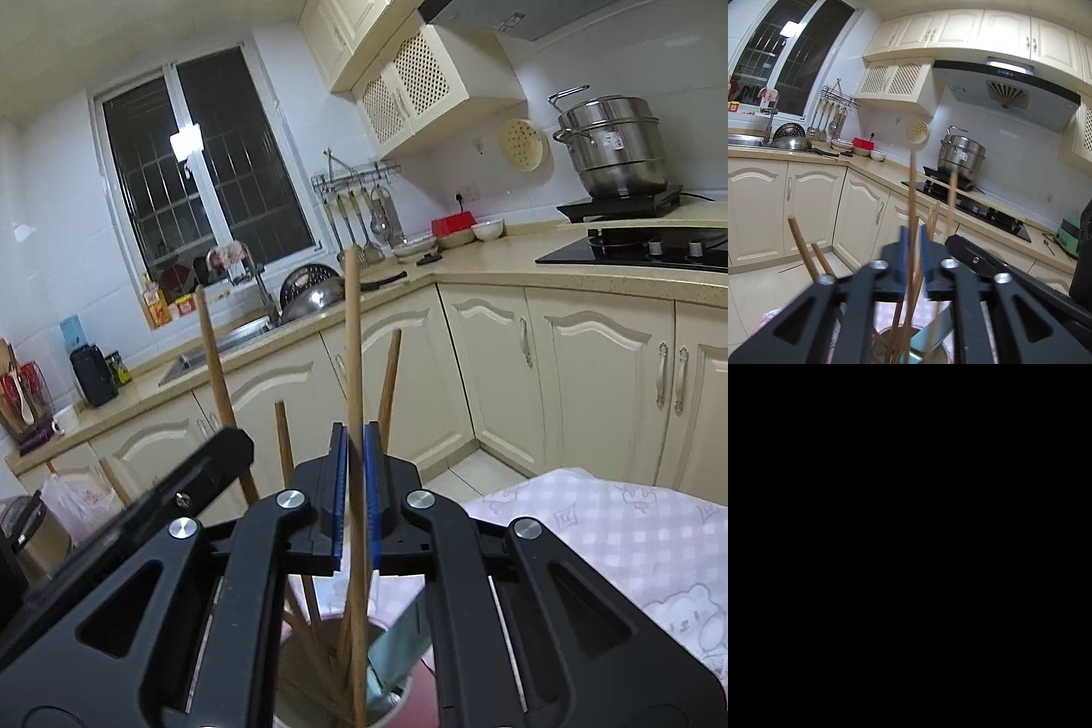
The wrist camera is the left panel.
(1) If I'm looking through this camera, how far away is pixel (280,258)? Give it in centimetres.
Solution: 156.2 centimetres
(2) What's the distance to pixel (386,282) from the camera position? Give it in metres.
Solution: 1.121 metres
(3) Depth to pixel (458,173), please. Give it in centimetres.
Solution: 148.0 centimetres
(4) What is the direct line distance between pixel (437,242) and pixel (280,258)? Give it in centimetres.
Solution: 74.8 centimetres
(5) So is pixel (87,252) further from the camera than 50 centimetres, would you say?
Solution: Yes
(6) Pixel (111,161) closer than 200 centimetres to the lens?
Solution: Yes
